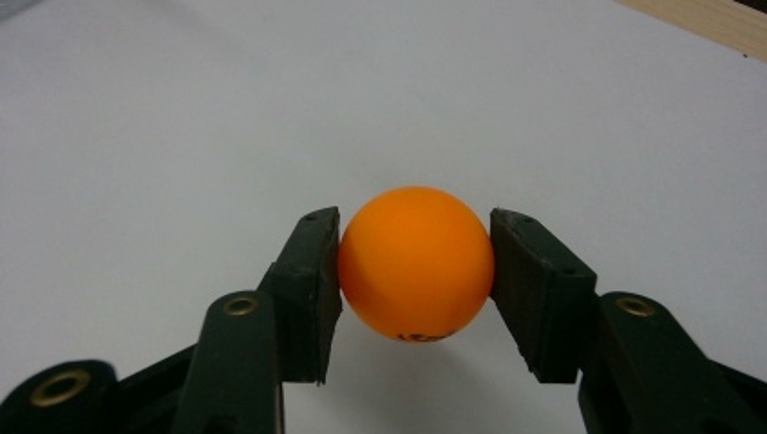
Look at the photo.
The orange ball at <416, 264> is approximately 0.04 m in width.
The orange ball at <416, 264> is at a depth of 0.08 m.
